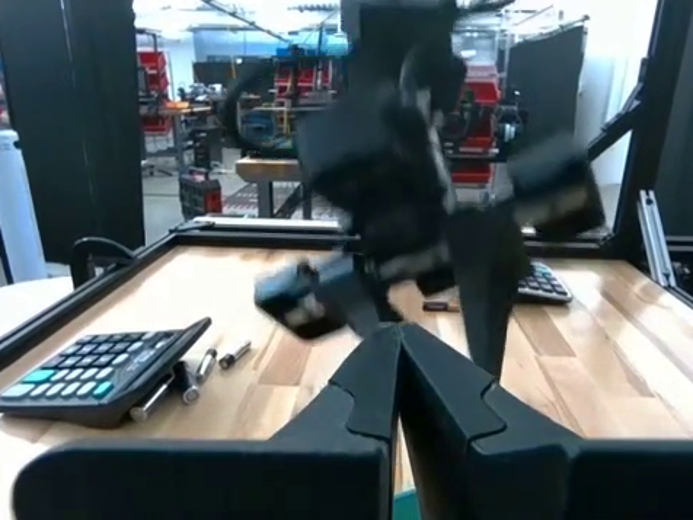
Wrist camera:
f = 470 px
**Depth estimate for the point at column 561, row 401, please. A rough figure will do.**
15 inches

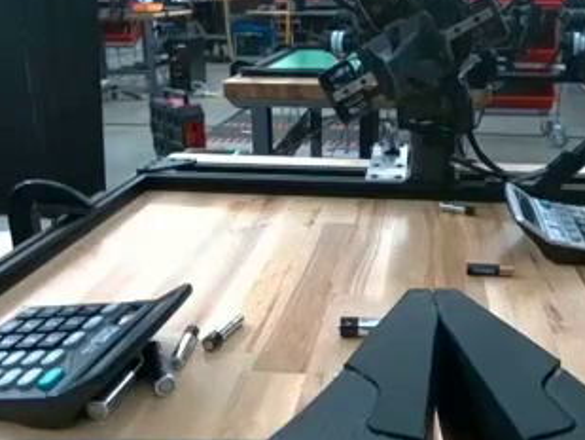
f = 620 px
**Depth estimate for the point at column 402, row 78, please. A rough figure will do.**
22 inches

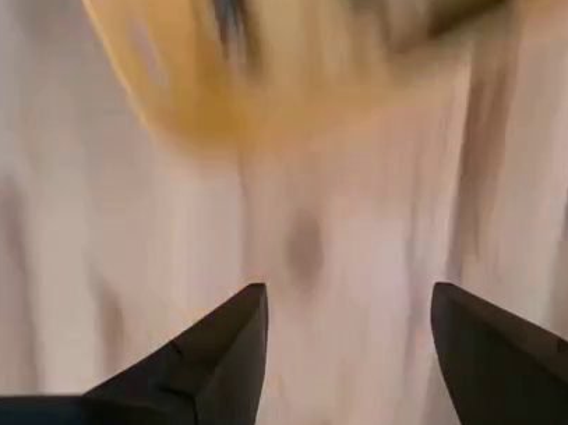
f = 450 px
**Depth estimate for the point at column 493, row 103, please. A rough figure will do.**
7 inches

